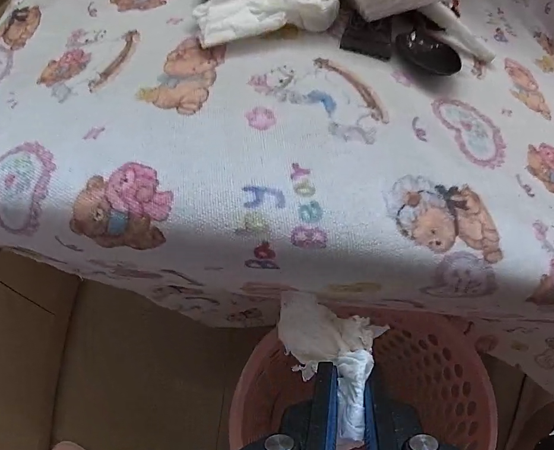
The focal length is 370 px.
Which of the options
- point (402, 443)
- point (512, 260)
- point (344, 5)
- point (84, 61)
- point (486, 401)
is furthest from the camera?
point (486, 401)

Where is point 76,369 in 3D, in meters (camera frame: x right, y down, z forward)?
(-0.303, 0.193, 0.447)

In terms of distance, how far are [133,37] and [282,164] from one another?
97mm

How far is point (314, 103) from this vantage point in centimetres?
12.2

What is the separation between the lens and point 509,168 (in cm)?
12.0

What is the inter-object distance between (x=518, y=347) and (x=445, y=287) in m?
0.300

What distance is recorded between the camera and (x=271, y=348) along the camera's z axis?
0.926 ft

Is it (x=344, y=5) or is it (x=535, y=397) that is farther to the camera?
(x=535, y=397)

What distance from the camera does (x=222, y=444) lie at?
0.423m

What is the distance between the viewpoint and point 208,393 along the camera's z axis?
452 mm

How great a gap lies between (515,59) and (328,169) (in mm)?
160

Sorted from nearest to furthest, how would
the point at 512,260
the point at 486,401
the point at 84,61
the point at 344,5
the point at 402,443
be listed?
the point at 402,443
the point at 512,260
the point at 84,61
the point at 344,5
the point at 486,401

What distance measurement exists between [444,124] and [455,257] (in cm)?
5.7

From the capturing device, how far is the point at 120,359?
0.461 metres

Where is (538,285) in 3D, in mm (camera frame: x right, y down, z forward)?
(88, 18, 100)

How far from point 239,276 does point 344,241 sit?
0.035 metres

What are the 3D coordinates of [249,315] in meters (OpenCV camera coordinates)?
(-0.030, 0.091, 0.364)

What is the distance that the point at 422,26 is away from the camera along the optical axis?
0.152 meters

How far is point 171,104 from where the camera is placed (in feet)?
0.382

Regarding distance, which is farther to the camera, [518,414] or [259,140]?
[518,414]

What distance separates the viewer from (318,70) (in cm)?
13.2

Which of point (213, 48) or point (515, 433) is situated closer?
point (213, 48)
